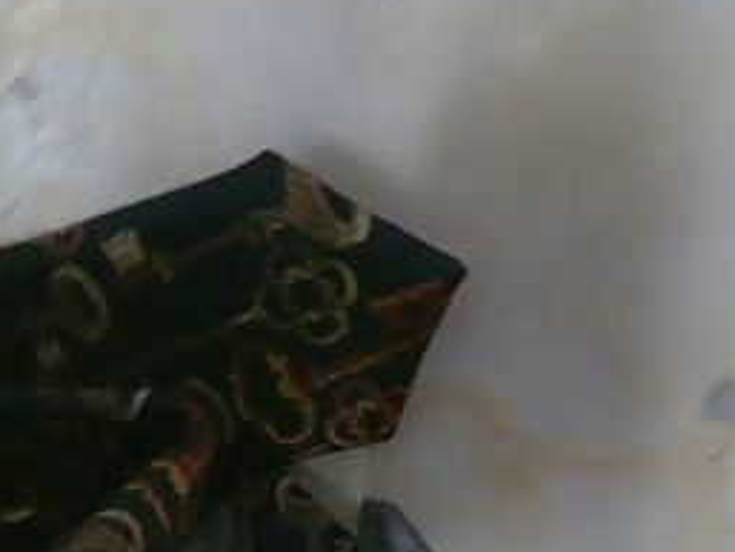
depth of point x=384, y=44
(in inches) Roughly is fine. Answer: 5 inches
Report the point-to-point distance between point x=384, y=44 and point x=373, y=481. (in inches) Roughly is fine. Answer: 2 inches
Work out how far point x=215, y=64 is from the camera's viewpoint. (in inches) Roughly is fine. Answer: 6 inches
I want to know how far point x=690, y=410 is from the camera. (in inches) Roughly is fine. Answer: 5 inches
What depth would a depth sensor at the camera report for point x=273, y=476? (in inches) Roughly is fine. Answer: 6 inches
